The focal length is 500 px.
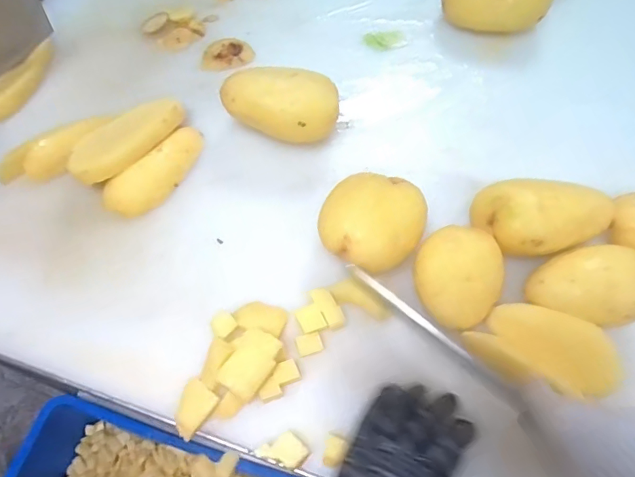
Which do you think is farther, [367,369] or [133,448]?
[133,448]

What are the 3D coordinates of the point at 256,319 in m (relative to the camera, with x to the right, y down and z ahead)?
(-0.058, 0.077, 0.473)

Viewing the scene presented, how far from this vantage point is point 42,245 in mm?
514

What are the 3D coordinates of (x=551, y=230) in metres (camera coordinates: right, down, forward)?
(0.226, -0.008, 0.483)

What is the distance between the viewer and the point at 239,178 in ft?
1.838

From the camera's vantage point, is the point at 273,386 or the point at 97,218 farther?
the point at 97,218

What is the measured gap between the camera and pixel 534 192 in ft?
1.619

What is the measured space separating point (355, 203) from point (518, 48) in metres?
0.399

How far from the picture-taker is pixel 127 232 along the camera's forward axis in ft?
1.744

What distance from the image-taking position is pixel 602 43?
0.704 metres

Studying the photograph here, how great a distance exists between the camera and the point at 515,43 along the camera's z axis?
695mm

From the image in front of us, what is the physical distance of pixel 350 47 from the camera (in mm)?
685

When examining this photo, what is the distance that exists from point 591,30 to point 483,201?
0.384m

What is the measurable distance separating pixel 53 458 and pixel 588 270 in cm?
113.6

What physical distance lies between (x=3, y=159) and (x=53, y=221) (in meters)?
0.098

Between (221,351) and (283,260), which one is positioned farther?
(283,260)

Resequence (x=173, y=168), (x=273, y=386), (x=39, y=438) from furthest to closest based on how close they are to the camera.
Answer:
(x=39, y=438) → (x=173, y=168) → (x=273, y=386)

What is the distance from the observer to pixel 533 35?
27.42 inches

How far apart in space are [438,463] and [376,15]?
1.941 ft

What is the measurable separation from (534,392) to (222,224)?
0.335 m

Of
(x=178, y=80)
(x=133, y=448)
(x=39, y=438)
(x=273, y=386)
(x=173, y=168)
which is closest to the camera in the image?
(x=273, y=386)

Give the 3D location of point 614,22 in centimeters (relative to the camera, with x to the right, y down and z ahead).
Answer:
(42.3, -30.8, 71.5)

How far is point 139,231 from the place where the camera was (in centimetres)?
53.3
